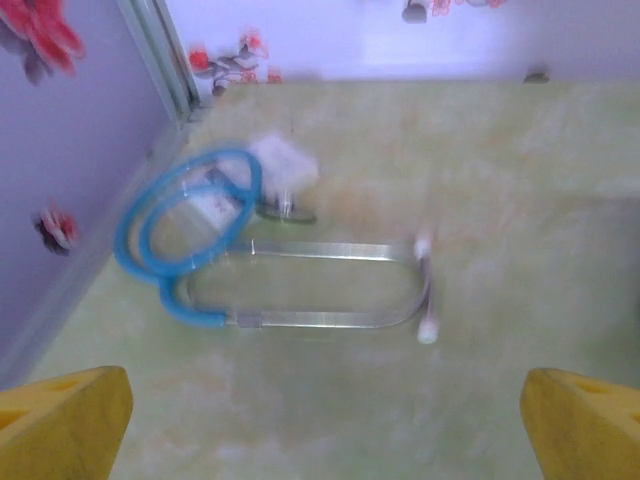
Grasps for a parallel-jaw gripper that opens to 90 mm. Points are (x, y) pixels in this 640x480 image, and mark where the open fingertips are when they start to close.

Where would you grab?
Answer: [[401, 282], [450, 275]]

